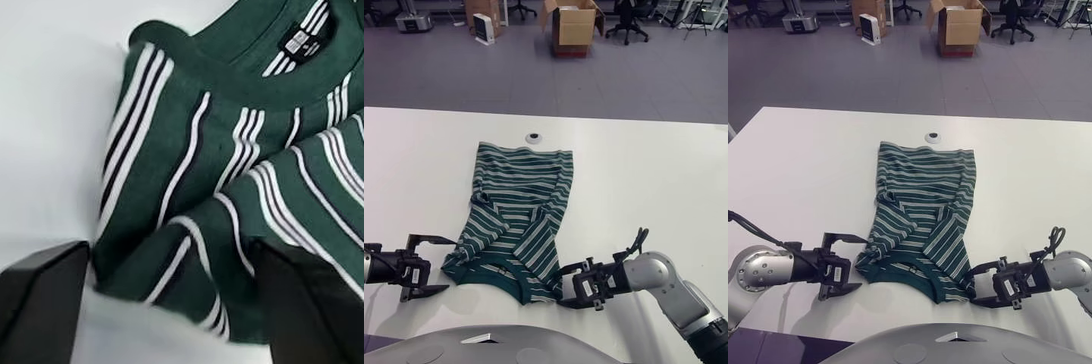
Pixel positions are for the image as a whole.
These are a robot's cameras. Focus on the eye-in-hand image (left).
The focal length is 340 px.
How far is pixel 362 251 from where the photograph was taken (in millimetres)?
119

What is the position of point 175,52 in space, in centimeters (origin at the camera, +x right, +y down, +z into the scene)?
(-0.2, -4.9, 13.3)

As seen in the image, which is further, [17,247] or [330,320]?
[17,247]

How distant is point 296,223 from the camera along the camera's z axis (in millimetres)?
118

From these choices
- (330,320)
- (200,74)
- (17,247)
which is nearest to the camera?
(330,320)

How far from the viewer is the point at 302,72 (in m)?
0.152

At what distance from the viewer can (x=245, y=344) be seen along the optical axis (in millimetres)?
104

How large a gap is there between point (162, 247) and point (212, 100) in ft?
0.198

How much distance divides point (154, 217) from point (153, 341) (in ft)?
0.122

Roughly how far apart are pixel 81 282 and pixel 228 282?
41 millimetres

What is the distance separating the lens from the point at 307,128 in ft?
0.458

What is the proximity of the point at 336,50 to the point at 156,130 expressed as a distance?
0.103 m

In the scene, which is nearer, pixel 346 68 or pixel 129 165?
pixel 129 165

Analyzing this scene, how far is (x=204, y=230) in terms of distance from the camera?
100 mm

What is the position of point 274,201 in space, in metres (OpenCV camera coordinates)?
(0.031, 0.007, 0.115)

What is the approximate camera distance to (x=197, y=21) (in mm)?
150

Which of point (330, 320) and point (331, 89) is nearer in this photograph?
point (330, 320)

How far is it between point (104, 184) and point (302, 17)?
127mm

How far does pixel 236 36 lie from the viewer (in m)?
0.152

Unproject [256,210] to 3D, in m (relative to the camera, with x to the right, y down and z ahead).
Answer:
(0.024, 0.009, 0.110)

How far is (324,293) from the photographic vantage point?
0.065 m

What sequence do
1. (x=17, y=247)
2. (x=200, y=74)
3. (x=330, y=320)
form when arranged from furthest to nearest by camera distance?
(x=200, y=74) → (x=17, y=247) → (x=330, y=320)
